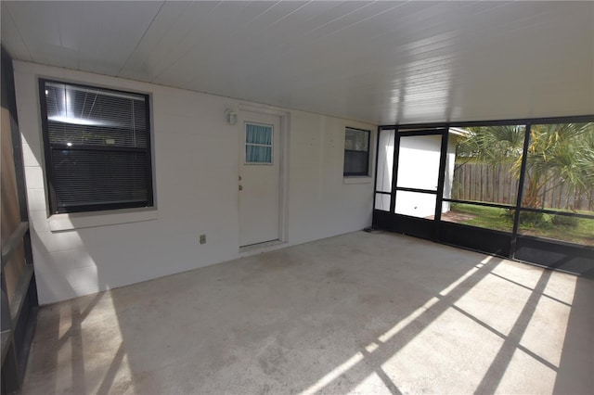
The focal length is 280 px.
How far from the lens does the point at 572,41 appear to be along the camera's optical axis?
168 cm

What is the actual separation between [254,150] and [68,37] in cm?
245

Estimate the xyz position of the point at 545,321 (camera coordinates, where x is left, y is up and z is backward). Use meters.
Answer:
(-2.28, -1.14, -2.57)

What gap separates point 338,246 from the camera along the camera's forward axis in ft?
15.4

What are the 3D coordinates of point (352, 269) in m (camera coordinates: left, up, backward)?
(-0.73, -0.95, -3.69)

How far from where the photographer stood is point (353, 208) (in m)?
5.56

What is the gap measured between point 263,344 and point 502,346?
188 cm

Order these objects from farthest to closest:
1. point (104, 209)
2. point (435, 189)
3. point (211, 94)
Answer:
point (435, 189) > point (211, 94) > point (104, 209)

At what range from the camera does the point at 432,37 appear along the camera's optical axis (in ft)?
5.64

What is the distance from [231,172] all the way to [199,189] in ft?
1.59

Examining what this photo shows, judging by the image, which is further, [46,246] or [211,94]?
[211,94]

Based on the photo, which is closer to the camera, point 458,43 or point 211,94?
point 458,43

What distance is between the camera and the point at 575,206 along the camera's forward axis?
4.14 metres

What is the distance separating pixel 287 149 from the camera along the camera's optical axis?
171 inches

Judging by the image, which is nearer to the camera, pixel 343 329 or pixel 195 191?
pixel 343 329

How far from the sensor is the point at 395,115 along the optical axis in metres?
4.46

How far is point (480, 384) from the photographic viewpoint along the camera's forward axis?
182 centimetres

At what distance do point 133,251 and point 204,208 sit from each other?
0.91 meters

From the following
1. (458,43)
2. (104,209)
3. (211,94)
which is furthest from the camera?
(211,94)

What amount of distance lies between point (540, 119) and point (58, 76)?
19.0 feet

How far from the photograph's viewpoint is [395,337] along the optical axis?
2.27 metres

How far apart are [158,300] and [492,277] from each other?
391 cm

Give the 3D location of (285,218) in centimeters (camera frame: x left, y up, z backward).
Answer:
(19, -33, -450)
